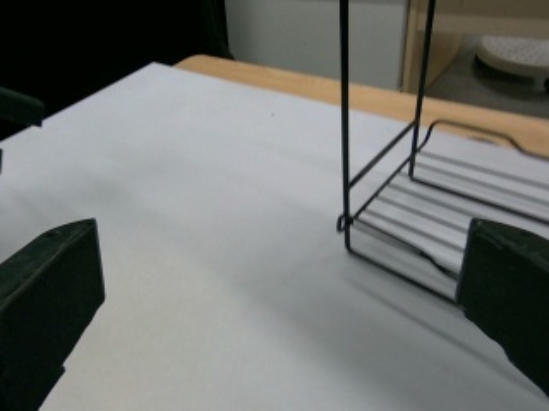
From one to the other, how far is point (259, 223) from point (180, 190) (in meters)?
0.103

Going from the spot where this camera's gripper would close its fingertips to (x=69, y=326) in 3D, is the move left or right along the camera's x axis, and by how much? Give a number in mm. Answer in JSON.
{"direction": "left", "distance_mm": 41}

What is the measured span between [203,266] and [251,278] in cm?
4.4

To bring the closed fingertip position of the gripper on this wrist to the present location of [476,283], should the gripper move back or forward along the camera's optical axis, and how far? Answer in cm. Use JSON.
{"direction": "back", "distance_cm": 2.4}

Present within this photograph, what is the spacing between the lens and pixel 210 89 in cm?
56.3

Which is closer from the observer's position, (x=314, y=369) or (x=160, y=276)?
(x=314, y=369)

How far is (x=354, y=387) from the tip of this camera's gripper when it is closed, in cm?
15.8

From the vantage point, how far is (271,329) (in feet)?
0.847

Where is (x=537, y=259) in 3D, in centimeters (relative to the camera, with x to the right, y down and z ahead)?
(5.0, 1.0, 7.5)

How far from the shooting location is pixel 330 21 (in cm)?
154.5

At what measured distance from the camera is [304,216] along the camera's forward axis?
1.101 feet

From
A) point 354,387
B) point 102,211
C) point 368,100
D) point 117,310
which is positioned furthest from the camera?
point 368,100

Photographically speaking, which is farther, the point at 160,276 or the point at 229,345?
the point at 160,276

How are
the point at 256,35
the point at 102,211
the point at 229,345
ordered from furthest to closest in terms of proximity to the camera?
the point at 256,35 → the point at 102,211 → the point at 229,345

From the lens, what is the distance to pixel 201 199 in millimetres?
371

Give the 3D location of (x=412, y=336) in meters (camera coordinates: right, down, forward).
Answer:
(0.087, 0.084, 0.244)

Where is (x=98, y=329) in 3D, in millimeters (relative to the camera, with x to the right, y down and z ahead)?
(-133, 94, 272)

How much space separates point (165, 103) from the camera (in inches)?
21.53

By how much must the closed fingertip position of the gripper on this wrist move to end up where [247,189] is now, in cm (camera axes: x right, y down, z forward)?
(-2.7, -2.3, 26.1)

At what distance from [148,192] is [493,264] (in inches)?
14.09

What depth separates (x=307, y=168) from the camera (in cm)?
38.5

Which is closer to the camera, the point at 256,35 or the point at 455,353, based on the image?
the point at 455,353

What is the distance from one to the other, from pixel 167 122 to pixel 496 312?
19.00 inches

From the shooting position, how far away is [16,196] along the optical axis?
0.418 metres

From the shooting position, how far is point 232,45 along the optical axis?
1.962 meters

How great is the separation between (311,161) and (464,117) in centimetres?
19.7

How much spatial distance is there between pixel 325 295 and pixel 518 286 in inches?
7.93
